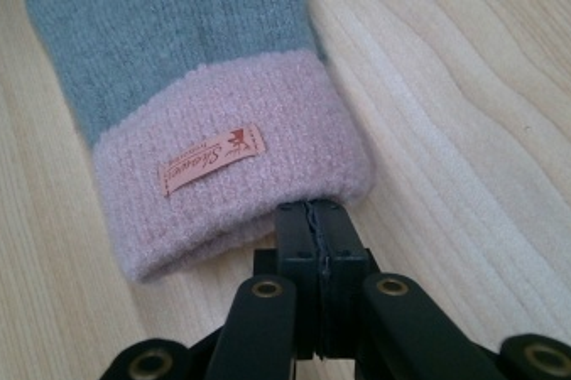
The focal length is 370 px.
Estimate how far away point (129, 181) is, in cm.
12.3
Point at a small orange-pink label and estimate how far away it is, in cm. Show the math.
Location: (212, 159)
Edge pixels: (160, 180), (259, 135)
Size in the image = √((259 − 160)² + (180 − 135)²) = 109 px
Real size ≈ 3.5 cm
Depth = focal length × real size ÷ size in the image = 370 × 3.5 ÷ 109 = 11.9 cm
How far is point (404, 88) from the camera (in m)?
0.140
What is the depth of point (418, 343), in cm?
5.5
